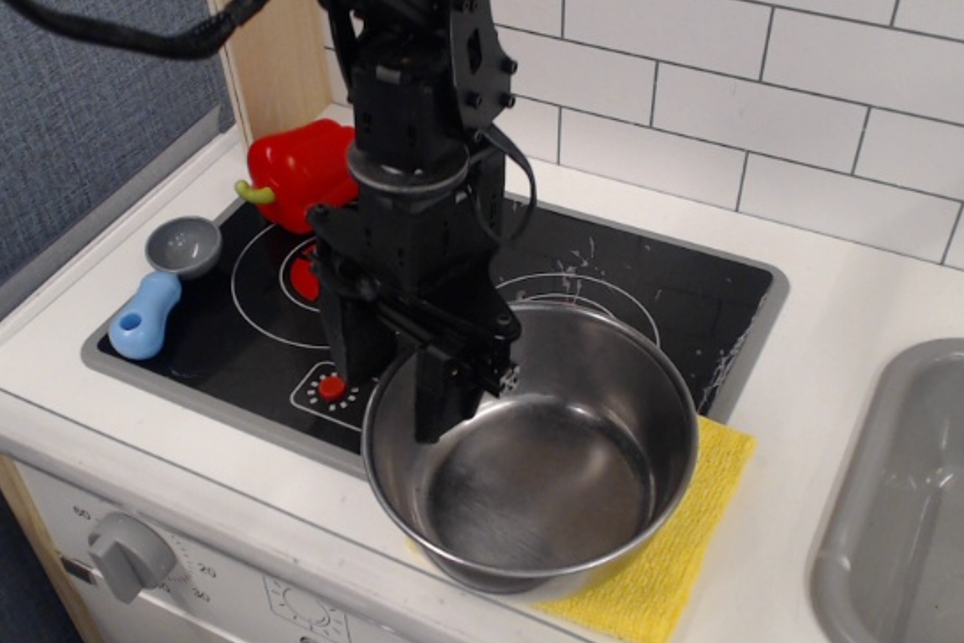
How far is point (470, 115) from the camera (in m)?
0.33
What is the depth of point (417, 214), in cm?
34.5
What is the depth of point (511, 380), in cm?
37.0
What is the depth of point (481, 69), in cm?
32.5
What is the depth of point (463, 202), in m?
0.36
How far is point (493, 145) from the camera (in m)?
0.36
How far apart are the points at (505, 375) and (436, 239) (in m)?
0.05
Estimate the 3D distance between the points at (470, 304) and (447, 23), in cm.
9.9
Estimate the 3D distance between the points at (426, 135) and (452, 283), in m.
0.06
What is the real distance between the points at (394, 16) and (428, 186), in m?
0.06
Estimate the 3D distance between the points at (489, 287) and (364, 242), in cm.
4.6
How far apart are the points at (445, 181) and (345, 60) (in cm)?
4.8
